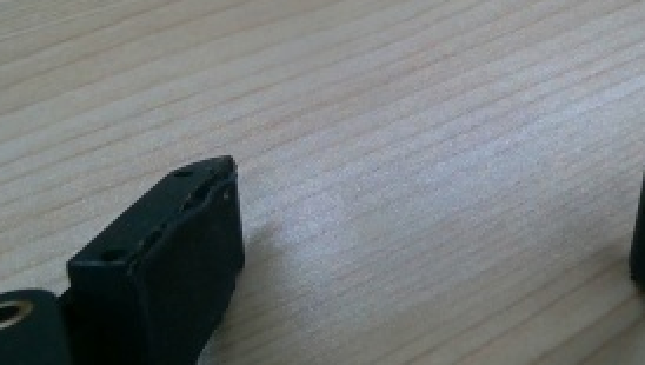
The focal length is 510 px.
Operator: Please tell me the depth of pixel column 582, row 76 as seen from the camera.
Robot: approx. 116 millimeters
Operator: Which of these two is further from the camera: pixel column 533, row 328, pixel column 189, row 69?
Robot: pixel column 189, row 69
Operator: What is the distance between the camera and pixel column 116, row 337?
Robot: approx. 66 millimeters
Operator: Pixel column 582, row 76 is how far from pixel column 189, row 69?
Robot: approx. 96 millimeters
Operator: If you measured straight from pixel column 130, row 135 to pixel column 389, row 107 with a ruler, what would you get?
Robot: approx. 60 millimeters
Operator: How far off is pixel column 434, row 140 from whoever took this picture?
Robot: approx. 113 millimeters
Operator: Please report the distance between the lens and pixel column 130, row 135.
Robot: approx. 123 millimeters
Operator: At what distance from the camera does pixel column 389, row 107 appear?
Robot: approx. 118 millimeters
